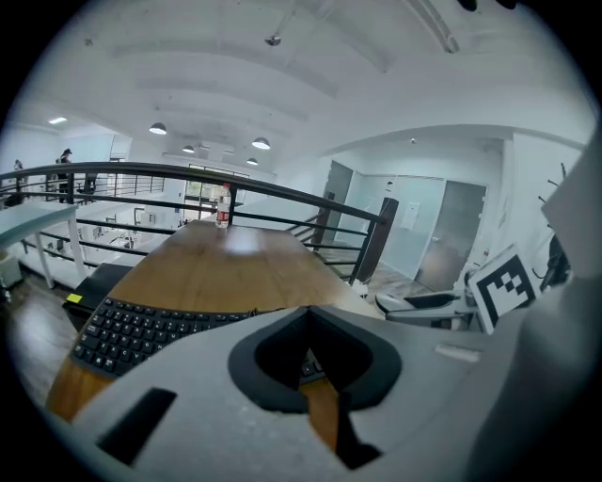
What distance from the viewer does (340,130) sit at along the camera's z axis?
90.94 inches

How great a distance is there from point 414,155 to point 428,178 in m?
0.689

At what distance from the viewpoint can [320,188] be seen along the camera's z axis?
382.8 cm

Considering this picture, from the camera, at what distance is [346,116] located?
2.145 m

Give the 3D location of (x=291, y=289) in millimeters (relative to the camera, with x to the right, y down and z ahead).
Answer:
(-33, 128, 355)

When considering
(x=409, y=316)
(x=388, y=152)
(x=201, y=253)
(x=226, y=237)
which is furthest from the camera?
(x=388, y=152)

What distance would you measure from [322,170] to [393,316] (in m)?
4.052

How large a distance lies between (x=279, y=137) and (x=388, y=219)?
5349mm

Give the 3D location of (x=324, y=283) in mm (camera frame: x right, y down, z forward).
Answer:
(64, 134, 422)

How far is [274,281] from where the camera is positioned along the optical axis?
0.369 meters

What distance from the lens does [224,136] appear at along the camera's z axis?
4.733 metres

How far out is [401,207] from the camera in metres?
3.142

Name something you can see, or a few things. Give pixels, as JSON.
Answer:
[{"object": "keyboard", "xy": [141, 329]}]

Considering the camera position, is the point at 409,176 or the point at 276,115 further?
the point at 276,115

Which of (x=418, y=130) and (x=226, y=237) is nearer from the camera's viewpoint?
(x=226, y=237)

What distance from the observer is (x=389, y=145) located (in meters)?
3.150

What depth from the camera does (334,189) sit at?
412.6 centimetres

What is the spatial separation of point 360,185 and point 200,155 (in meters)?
7.279
